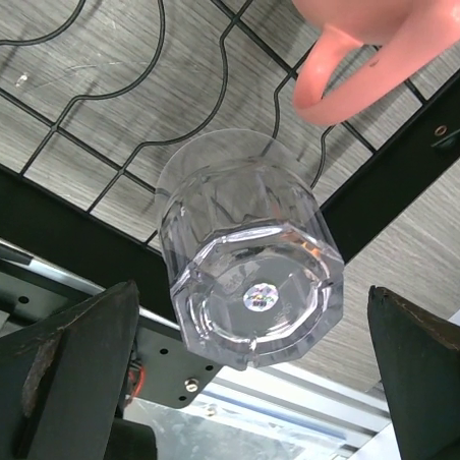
fingers to the pink mug forward along the gripper's pointing direction: 0.030 m
the pink mug lateral side vs the fingertips: Right
